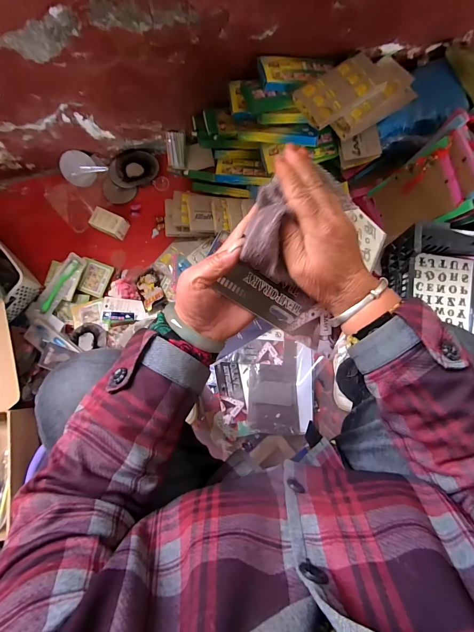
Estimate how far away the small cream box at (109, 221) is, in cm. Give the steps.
Endpoints: (91, 214), (127, 231)
True size ≈ 10.9 cm
Size in pixels = √((127 - 91)² + (231 - 214)²) = 40 px
Focal length ≈ 320 px
Distance from the camera = focal length × true size / size in pixels = 320 × 10.9 / 40 = 87.2 cm
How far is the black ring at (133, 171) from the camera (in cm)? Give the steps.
Endpoints: (108, 170), (159, 169)
True size ≈ 14.1 cm
Size in pixels = √((159 - 108)² + (170 - 169)²) = 51 px
Distance from the camera = focal length × true size / size in pixels = 320 × 14.1 / 51 = 88.5 cm
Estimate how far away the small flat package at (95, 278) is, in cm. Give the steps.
Endpoints: (101, 262), (89, 295)
True size ≈ 9.4 cm
Size in pixels = √((101 - 89)² + (295 - 262)²) = 35 px
Distance from the camera = focal length × true size / size in pixels = 320 × 9.4 / 35 = 85.9 cm
